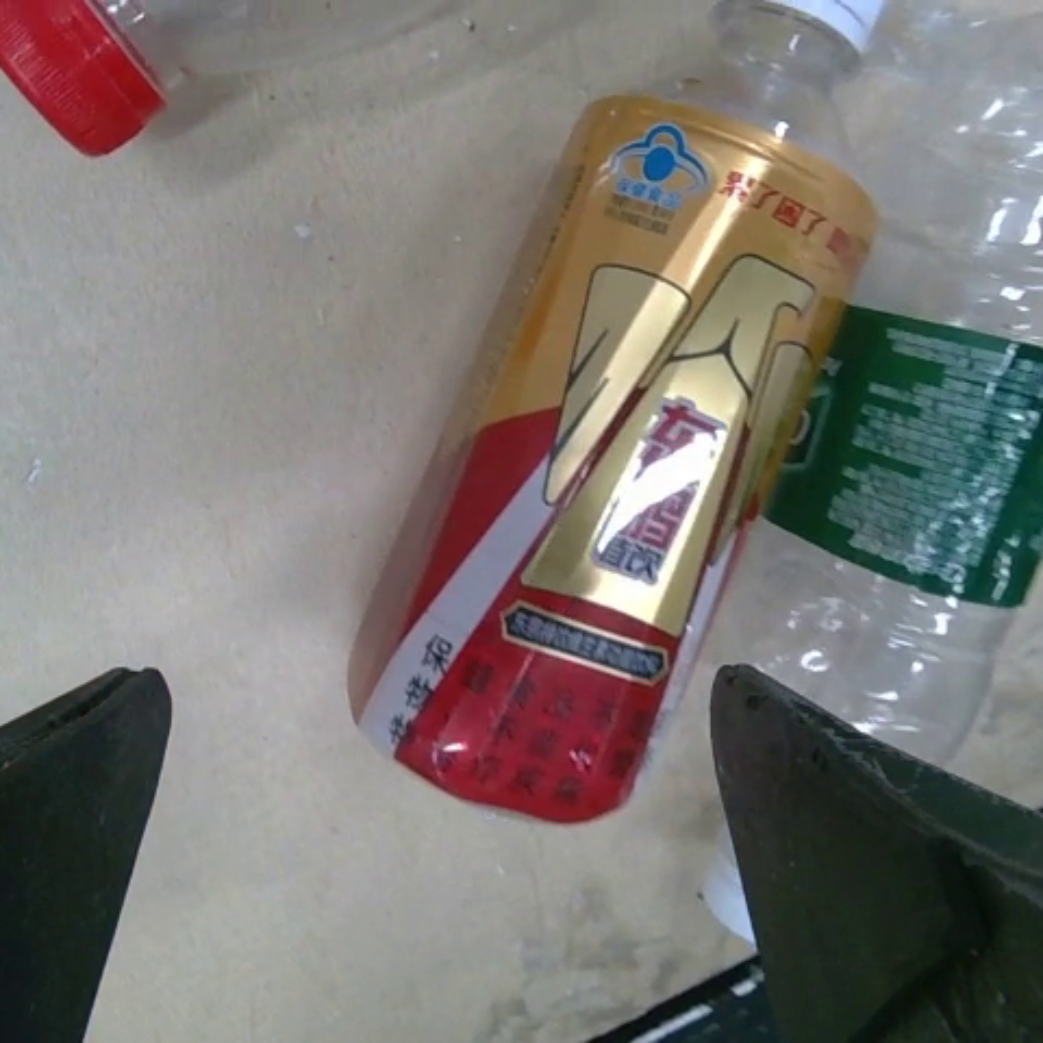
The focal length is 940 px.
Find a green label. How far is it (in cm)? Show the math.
Pixel: (933, 466)
Endpoints: (886, 575), (988, 334)
Apparent span = sqrt((988 - 886)^2 + (575 - 334)^2) = 262 px
Physical span: about 5.4 cm
Depth = focal length * physical span / apparent span = 940 * 5.4 / 262 = 19.4 cm
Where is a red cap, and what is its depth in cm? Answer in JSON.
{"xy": [57, 48], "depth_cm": 15.2}
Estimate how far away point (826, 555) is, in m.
0.221
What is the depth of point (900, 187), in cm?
23.6
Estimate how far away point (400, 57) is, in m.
0.205
